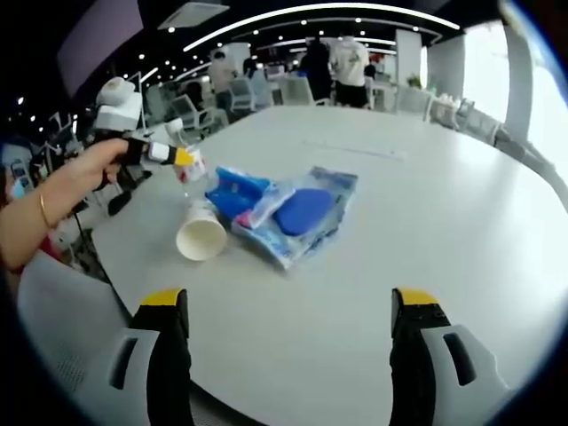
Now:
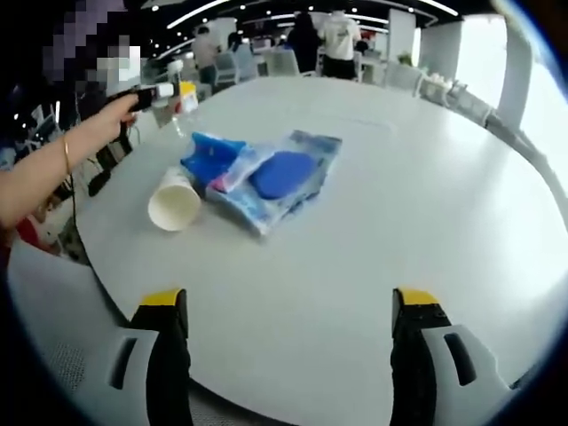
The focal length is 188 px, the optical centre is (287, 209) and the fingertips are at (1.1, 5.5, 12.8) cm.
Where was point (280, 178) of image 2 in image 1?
[301, 216]
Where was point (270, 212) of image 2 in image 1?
[292, 248]
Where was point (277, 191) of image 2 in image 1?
[299, 228]
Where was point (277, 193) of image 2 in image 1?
[299, 229]
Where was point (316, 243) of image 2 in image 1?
[335, 277]
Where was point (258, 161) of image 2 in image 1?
[281, 199]
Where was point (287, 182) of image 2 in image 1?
[308, 219]
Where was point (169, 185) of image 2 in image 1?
[197, 219]
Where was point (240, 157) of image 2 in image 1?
[265, 196]
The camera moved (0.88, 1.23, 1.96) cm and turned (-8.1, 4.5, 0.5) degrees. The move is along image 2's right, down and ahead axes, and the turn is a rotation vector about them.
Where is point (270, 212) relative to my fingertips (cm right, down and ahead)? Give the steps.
Same point in image 1: (292, 248)
Lens distortion: small
Corrected for the turn = (292, 248) rotated by (8.1, -4.5, -0.5) degrees = (277, 221)
Parallax in y = 221 - 212 = 9 px, too small to triangulate
Depth ≈ 22.3 cm
Right of the camera = (x - centre x) × depth / focal length = (270 - 287) × 22.3 / 188 = -2.0 cm
Down from the camera = (y - centre y) × depth / focal length = (212 - 209) × 22.3 / 188 = 0.4 cm
From the fingertips = (right, down, depth) - fingertips = (-2.0, 0.4, 22.3) - (1.1, 5.5, 12.8) = (-3.1, -5.1, 9.5) cm
Between the fingers? no
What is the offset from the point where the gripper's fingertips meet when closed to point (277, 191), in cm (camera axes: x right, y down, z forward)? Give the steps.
Same point in image 1: (299, 228)
Lens distortion: small
Corrected for the turn = (299, 228) rotated by (8.1, -4.5, -0.5) degrees = (284, 201)
Parallax in y = 201 - 191 = 10 px
Pixels from centre = 201 - 209 = -8 px
Depth = (focal length × move down - pixels from centre × move ahead) / parallax = (188 × 1.23 - (-8) × 1.96) / 10 = (231.24 - (-15.68)) / 10 = 246.92 / 10 = 24.7 cm
Right of the camera = (x - centre x) × depth / focal length = (277 - 287) × 24.7 / 188 = -1.3 cm
Down from the camera = (y - centre y) × depth / focal length = (191 - 209) × 24.7 / 188 = -2.4 cm
From the fingertips = (right, down, depth) - fingertips = (-1.3, -2.4, 24.7) - (1.1, 5.5, 12.8) = (-2.4, -7.9, 11.9) cm
Between the fingers? no
